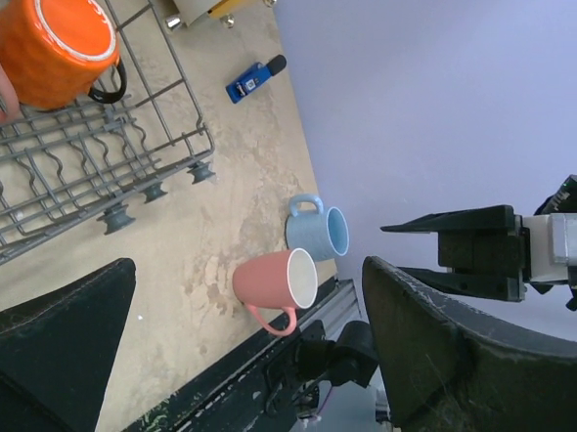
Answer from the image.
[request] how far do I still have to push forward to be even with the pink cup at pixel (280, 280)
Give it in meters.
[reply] Something like 0.179 meters.
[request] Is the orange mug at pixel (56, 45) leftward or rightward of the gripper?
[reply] The answer is left.
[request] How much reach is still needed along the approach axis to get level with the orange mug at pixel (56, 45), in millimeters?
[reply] 209 millimeters ahead.
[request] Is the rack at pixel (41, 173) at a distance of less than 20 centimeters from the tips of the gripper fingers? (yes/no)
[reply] no
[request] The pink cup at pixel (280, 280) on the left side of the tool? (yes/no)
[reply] no
